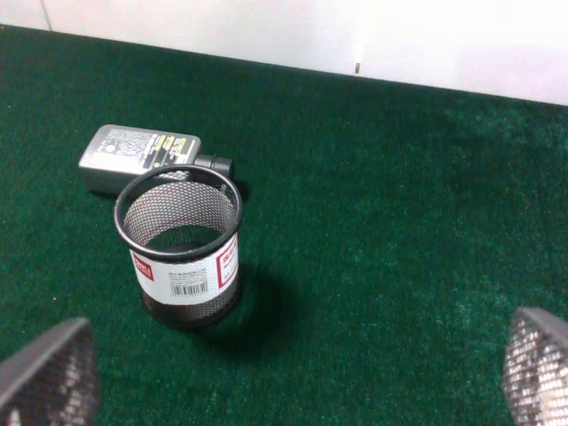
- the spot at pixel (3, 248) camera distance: 468 mm.
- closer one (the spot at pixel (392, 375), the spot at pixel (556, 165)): The spot at pixel (392, 375).
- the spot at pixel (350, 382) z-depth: 398 mm.
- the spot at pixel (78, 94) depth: 620 mm.
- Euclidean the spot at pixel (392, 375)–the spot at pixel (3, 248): 339 mm.
